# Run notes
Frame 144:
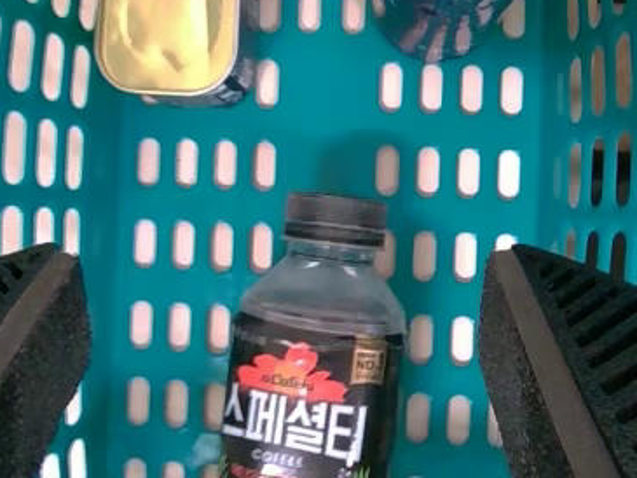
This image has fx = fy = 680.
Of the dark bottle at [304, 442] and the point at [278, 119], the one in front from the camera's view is the dark bottle at [304, 442].
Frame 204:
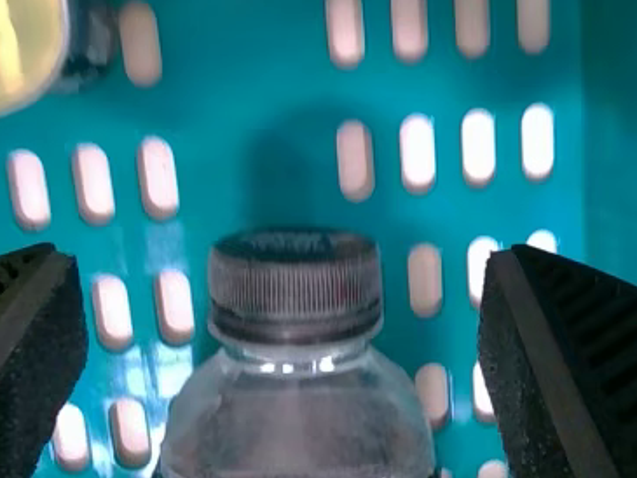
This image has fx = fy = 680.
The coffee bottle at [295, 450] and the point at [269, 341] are 2.3 cm apart.
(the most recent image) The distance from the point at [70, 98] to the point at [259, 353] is 9.0 cm.
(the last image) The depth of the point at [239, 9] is 18.3 cm.
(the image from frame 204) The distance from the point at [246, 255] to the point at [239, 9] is 7.4 cm.
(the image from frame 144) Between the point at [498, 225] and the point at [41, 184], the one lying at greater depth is the point at [498, 225].
